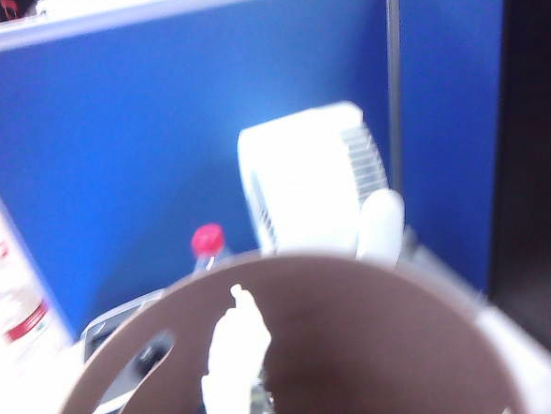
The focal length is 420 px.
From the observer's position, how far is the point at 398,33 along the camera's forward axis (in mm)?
617

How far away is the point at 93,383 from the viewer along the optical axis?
8.41 inches

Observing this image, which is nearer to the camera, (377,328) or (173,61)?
(377,328)

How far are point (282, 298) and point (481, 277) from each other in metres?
0.434

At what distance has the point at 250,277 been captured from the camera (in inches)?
10.71

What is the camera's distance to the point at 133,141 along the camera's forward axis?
59.2 centimetres

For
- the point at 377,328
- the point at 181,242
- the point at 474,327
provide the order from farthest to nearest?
the point at 181,242 > the point at 377,328 > the point at 474,327

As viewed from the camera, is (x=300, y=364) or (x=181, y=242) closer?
(x=300, y=364)

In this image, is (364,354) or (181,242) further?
(181,242)

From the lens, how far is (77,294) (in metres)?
0.663

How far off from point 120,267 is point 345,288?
49.1cm

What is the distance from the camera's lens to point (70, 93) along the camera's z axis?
54.4 cm

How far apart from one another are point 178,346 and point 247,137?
333mm

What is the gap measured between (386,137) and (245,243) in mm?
294

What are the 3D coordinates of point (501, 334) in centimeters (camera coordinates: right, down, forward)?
(26.7, 15.1, 50.3)

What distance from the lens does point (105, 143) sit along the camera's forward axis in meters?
0.581

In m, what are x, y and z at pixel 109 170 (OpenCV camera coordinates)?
(-0.232, -0.050, 0.599)

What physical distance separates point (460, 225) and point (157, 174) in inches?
17.59

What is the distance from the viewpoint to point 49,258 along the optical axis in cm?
62.7

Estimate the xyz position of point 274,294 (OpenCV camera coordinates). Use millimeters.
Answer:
(-1, 58, 280)

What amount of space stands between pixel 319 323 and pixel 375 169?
9.75 inches

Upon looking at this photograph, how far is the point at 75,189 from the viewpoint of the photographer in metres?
0.597

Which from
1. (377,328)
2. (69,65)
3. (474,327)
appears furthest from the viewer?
(69,65)
